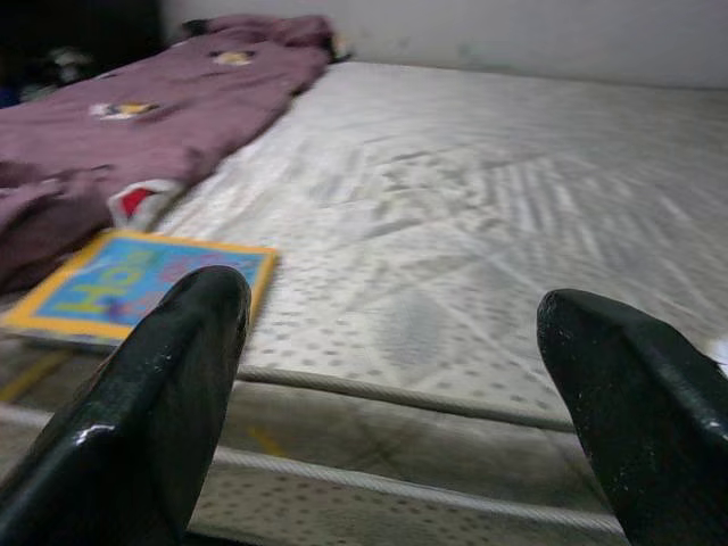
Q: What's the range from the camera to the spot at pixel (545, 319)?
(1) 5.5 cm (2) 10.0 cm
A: 2
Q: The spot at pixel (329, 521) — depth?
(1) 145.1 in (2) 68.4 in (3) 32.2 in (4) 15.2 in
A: 4
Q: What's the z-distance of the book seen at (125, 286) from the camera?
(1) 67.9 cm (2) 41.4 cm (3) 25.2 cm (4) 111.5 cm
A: 2
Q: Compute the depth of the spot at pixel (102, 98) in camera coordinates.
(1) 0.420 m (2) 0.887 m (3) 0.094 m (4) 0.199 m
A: 2
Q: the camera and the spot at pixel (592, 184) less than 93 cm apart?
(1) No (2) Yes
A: 2
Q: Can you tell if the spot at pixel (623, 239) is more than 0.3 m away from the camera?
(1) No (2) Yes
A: 2
